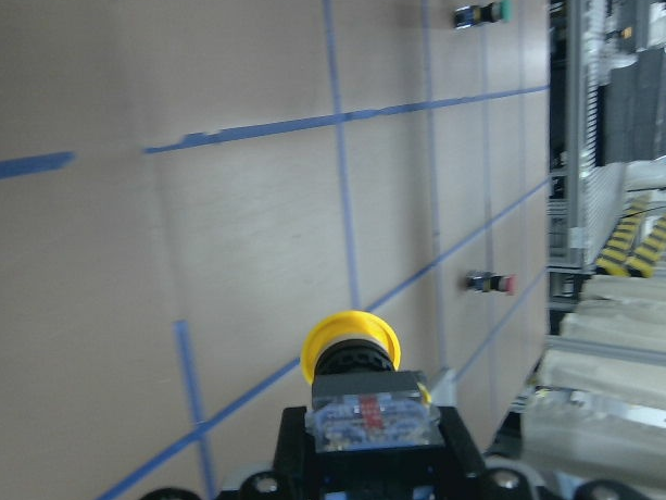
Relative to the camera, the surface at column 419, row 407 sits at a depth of 0.14 metres.
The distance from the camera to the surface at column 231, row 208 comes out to 0.44 metres.
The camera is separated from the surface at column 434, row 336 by 0.83 metres.
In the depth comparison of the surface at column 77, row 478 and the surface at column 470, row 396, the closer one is the surface at column 77, row 478.
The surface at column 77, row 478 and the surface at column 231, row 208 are 0.23 metres apart.
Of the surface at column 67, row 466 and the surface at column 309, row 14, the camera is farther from the surface at column 309, row 14.
